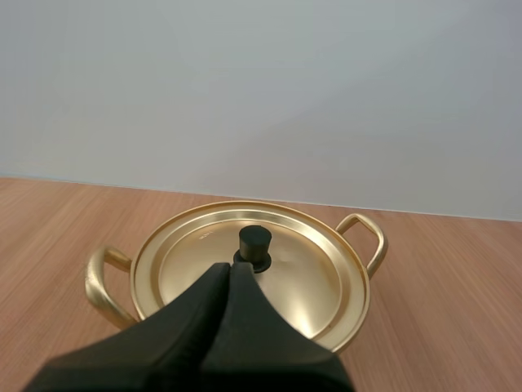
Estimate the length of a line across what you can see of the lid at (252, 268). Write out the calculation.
Physical size: about 16.4 cm
Endpoints: (141, 249), (367, 288)
Apparent size = sqrt((367 - 141)^2 + (288 - 249)^2) = 229 px
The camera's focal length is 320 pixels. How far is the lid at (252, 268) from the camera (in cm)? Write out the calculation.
Distance from the camera = focal length * physical size / apparent size = 320 * 16.4 / 229 = 22.9 cm
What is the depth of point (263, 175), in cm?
42.5
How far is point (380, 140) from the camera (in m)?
0.40
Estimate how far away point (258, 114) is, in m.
0.38
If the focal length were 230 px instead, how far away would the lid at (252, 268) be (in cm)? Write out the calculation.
Distance from the camera = focal length * physical size / apparent size = 230 * 16.4 / 229 = 16.5 cm
